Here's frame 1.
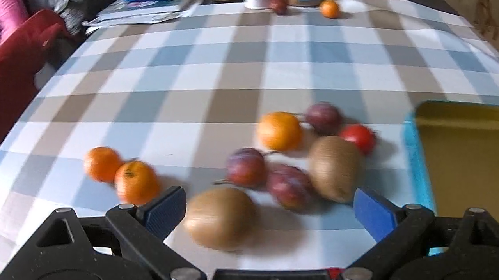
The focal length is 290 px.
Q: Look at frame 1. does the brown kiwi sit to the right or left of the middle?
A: right
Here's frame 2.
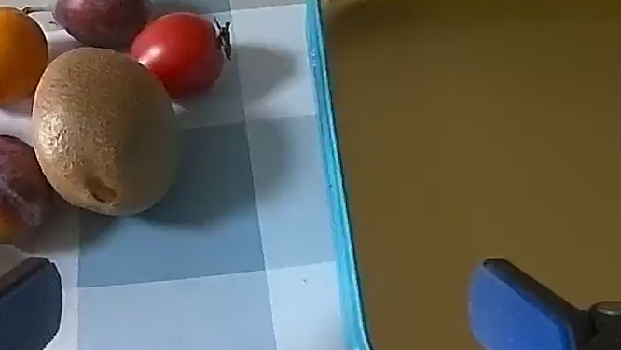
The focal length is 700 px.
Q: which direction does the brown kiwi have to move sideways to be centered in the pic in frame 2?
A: right
